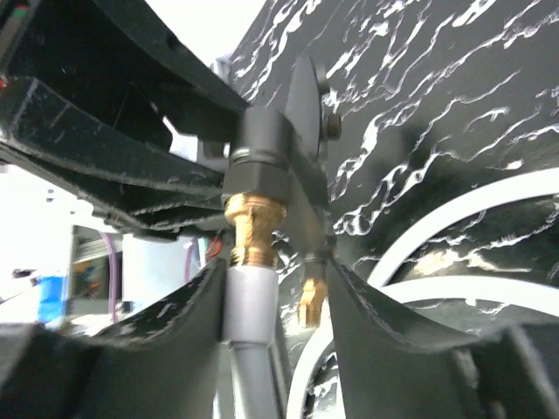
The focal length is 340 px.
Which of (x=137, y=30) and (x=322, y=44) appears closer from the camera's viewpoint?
(x=137, y=30)

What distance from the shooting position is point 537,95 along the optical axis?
0.21m

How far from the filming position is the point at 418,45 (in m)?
0.28

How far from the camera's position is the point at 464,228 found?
0.758ft

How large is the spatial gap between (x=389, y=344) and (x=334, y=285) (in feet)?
0.20

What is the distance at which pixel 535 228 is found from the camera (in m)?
0.20

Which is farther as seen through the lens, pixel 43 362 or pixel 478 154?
pixel 478 154

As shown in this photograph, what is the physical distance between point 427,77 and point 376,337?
25.4cm

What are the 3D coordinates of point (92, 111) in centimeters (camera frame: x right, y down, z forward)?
(-8.0, -4.3, 14.2)

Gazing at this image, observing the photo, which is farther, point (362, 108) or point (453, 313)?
point (362, 108)

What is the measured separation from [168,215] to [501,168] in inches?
8.17

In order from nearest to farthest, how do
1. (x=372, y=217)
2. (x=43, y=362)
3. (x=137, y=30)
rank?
(x=43, y=362) → (x=137, y=30) → (x=372, y=217)

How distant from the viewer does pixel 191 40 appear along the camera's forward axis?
57.6 centimetres

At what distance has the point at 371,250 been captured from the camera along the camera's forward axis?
290 mm

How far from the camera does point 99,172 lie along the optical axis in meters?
0.12

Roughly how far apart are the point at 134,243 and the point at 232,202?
0.81m

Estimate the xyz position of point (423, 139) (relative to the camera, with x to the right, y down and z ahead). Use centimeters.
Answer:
(10.9, -5.8, 26.5)

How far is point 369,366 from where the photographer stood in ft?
0.27

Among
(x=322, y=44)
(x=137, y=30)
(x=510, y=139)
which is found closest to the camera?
(x=137, y=30)

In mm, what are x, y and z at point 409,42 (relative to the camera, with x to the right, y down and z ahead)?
(107, -145, 287)

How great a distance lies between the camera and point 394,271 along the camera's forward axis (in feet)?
0.85

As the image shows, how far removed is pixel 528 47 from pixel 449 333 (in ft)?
0.74

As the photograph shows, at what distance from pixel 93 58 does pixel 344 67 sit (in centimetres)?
26.4
